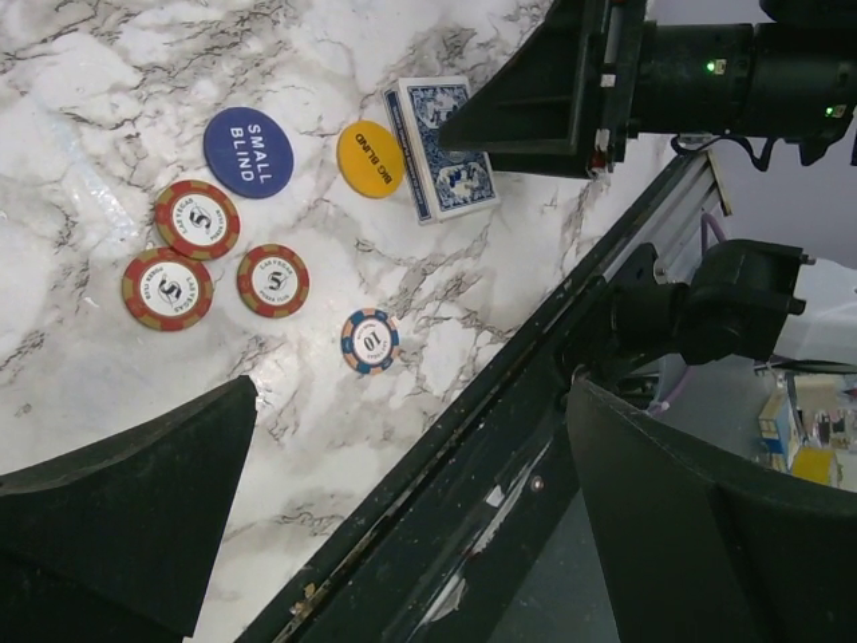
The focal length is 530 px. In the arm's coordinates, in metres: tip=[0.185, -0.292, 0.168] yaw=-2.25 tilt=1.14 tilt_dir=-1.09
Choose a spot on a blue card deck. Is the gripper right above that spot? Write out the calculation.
Blue card deck: pixel (450, 184)
Where the gripper would land: (223, 391)
Offset right in the image ~ 0.136 m
Offset up in the image ~ 0.136 m
Image right, in the arm's axes = (cos(yaw), sin(yaw)) = (cos(-2.25), sin(-2.25)) = (-0.628, -0.778)
Image up, in the arm's axes = (-sin(yaw), cos(yaw)) = (0.778, -0.628)
Move = offset right * image right + offset up * image up = 0.136 * (-0.628, -0.778) + 0.136 * (0.778, -0.628) = (0.020, -0.191) m
Target = tip + move = (0.185, -0.292) + (0.020, -0.191) = (0.205, -0.483) m
Distance to move = sqrt(0.020**2 + (-0.191)**2) = 0.192 m
Lined up (within 0.02 m)? 0.192 >= 0.02, so no
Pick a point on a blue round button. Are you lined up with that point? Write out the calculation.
Blue round button: pixel (248, 150)
Where the gripper would land: (223, 391)
Offset right in the image ~ 0.005 m
Offset up in the image ~ 0.126 m
Image right, in the arm's axes = (cos(yaw), sin(yaw)) = (cos(-2.25), sin(-2.25)) = (-0.628, -0.778)
Image up, in the arm's axes = (-sin(yaw), cos(yaw)) = (0.778, -0.628)
Move = offset right * image right + offset up * image up = 0.005 * (-0.628, -0.778) + 0.126 * (0.778, -0.628) = (0.095, -0.083) m
Target = tip + move = (0.185, -0.292) + (0.095, -0.083) = (0.280, -0.375) m
Distance to move = sqrt(0.095**2 + (-0.083)**2) = 0.126 m
Lined up (within 0.02 m)? 0.126 >= 0.02, so no
